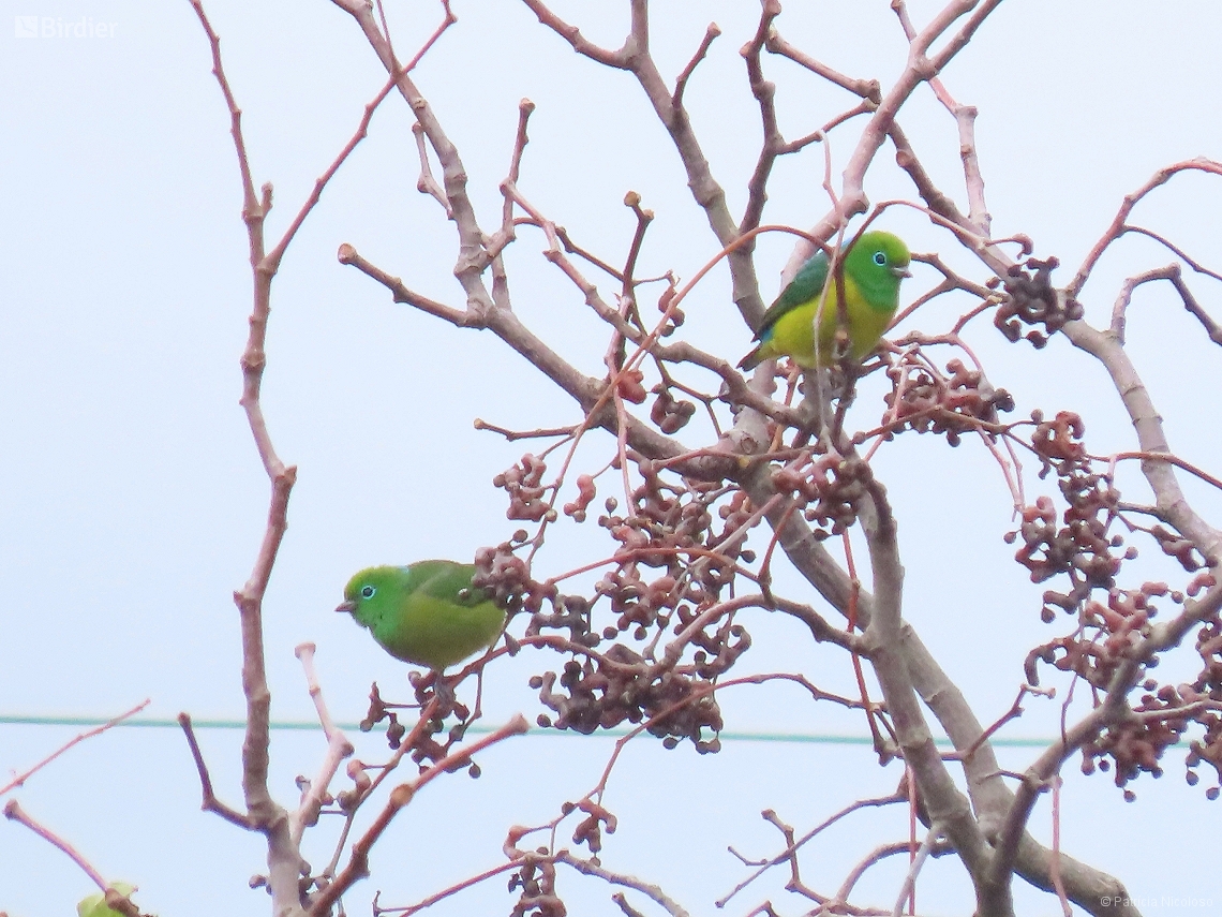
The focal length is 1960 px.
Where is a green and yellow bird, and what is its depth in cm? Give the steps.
Pixel: (859, 305)
Opposite edges: (743, 368), (908, 252)
Size in the image = √((908 - 743)² + (368 - 252)²) = 202 px
Actual size ≈ 10.0 cm
Depth = focal length · actual size / size in the image = 1960 · 10.0 / 202 = 97.0 cm
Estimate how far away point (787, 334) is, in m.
0.952
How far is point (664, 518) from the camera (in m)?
0.750
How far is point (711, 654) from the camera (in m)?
0.776
